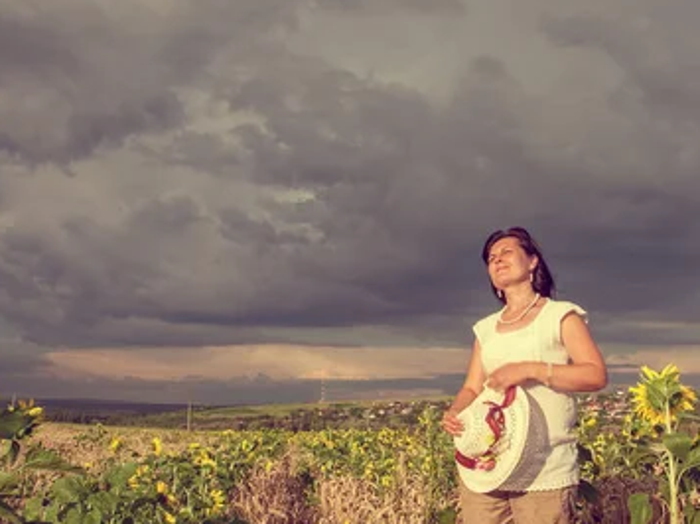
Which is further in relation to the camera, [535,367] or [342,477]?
[342,477]

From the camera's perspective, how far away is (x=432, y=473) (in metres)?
8.06

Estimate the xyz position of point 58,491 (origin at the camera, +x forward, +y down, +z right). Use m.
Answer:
(3.40, 0.95, -1.20)

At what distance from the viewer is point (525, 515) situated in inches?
176

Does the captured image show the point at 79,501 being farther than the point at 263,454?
No

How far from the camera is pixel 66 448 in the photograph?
605 inches

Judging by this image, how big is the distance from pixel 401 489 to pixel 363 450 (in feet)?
10.5

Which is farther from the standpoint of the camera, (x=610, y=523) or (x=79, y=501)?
(x=610, y=523)

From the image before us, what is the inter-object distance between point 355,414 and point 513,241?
1514cm

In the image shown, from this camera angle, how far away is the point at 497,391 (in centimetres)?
447

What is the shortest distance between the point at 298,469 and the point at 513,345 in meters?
5.83

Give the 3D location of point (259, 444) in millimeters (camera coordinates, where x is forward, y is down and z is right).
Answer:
(9311, 2103, -1033)

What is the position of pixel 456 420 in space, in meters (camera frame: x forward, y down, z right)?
(4.59, 0.92, 0.61)

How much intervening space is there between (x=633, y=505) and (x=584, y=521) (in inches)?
133

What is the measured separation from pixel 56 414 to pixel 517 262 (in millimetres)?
54683

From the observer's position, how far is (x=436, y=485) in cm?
779

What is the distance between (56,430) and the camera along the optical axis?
2527cm

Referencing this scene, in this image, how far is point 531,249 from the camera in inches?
194

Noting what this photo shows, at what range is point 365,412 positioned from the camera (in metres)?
17.9

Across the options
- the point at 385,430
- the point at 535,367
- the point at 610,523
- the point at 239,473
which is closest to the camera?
the point at 535,367

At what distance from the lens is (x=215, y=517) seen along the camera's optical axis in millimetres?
4359

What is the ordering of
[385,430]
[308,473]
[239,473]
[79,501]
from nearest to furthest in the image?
1. [79,501]
2. [239,473]
3. [308,473]
4. [385,430]

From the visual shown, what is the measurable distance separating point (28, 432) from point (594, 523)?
16.2 feet
